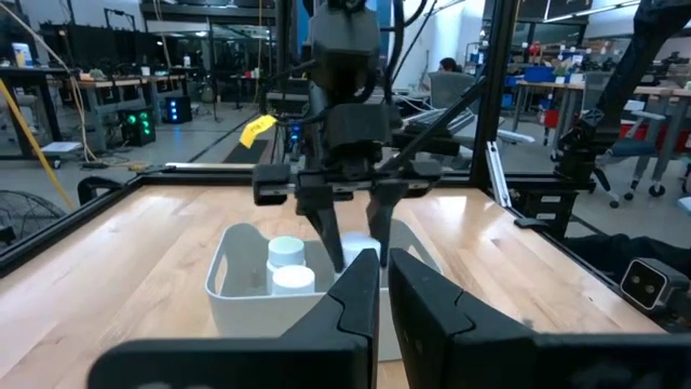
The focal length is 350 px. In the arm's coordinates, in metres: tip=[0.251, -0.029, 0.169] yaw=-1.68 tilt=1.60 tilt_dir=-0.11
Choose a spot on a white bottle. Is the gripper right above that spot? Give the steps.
White bottle: pixel (286, 246)
Where the gripper would land: below the picture
Error right in the picture ≈ -0.068 m
Error up in the picture ≈ 0.211 m
Picture right, in the arm's axes = (cos(yaw), sin(yaw)) = (cos(-1.68), sin(-1.68)) = (-0.109, -0.994)
Picture up, in the arm's axes = (-sin(yaw), cos(yaw)) = (0.994, -0.109)
Move = error right × picture right + error up × picture up = -0.068 × (-0.109, -0.994) + 0.211 × (0.994, -0.109) = (0.217, 0.045) m
New position = tip + move = (0.251, -0.029) + (0.217, 0.045) = (0.468, 0.016) m
Length of the move = √(0.217² + 0.045²) = 0.222 m
Lined up (within 0.02 m)? 0.222 ≥ 0.02, so no
